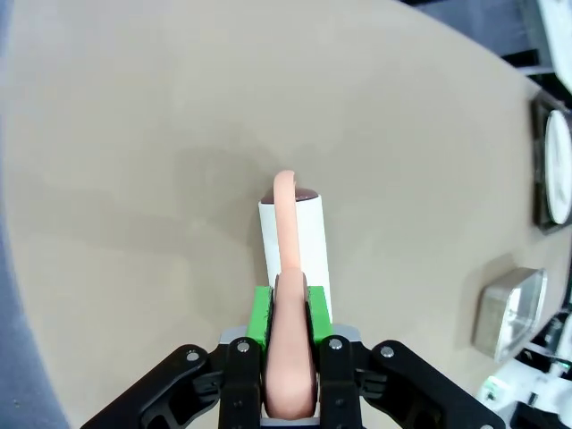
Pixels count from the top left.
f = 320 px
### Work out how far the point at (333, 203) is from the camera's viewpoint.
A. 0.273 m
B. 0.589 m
A. 0.273 m

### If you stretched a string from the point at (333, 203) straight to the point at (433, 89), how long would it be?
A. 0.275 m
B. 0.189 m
B. 0.189 m

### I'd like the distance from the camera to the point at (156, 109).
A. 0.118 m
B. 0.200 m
B. 0.200 m

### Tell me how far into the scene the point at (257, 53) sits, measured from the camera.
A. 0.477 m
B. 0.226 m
B. 0.226 m

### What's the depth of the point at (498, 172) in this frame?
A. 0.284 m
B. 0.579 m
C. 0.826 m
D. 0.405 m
D. 0.405 m

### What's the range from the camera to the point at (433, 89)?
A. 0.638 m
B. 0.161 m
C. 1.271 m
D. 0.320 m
D. 0.320 m

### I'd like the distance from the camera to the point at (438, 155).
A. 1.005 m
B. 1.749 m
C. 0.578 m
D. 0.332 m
D. 0.332 m

